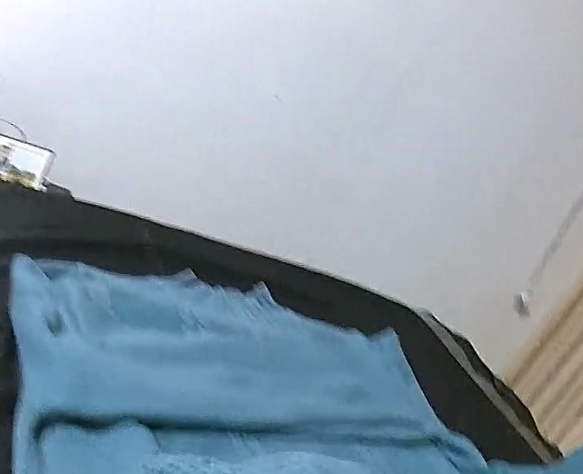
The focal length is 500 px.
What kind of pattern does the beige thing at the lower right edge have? Slanted stripes or ridges
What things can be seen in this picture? There is blue fabric, a dark surface behind it, a pale wall, a small framed-looking item, a hanging cord and something beige at the right edge.
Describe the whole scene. A piece of blue cloth lies rumpled over something black, with a plain pale wall filling the space above. A small flat item with a light border sits at the left, and a cord hangs near the right side. The view is tilted and somewhat blurry.
How far is it from point <504, 166> over to the point at pixel <210, 374>? [centimeters] 113.5
Who's closer to the camera, point <373, 236> or point <151, 343>? point <151, 343>
How much distance separates the camera from point <504, 166>? [centimeters] 126.7
Check whether point <106, 87> lies at a greater depth than the point at pixel <210, 374>. (Y/N) Y
